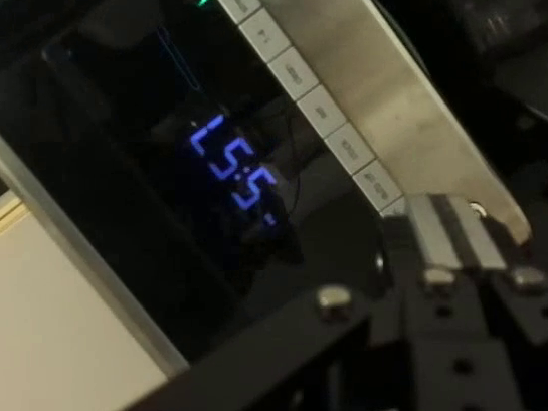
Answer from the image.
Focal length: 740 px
**Please report the distance between the lens and the spot at (21, 48). Report lengths in millimeters. Just the number.**
237

**Which sits further from the lens, the spot at (445, 162) or the spot at (21, 354)?**
spot at (21, 354)

**From the camera, how far is the spot at (382, 334) in millimeters? Just the number.**
123

**Do you think the spot at (316, 229) or the spot at (212, 405) is closer to the camera?**
spot at (212, 405)

**In this photo, does the spot at (279, 290) lie less than 200 millimeters from the point the shot was taken from?**
No

